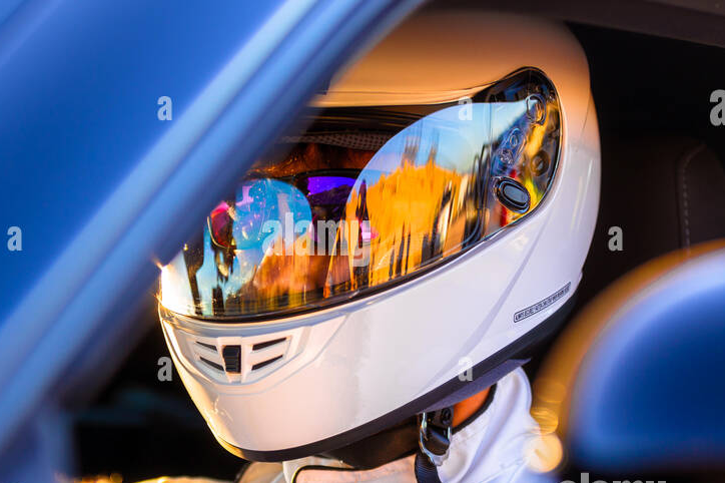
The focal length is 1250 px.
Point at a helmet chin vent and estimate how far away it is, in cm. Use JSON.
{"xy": [236, 355], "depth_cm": 80.7}
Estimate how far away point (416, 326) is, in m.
0.798
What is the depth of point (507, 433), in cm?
85.9
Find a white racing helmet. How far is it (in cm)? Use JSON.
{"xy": [394, 237], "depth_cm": 78.6}
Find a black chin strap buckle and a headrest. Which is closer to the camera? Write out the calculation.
Black chin strap buckle: pixel (432, 472), depth ≈ 81.8 cm
Headrest: pixel (655, 204), depth ≈ 91.9 cm
Depths: 81.8 < 91.9
Answer: black chin strap buckle
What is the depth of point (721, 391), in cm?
56.8
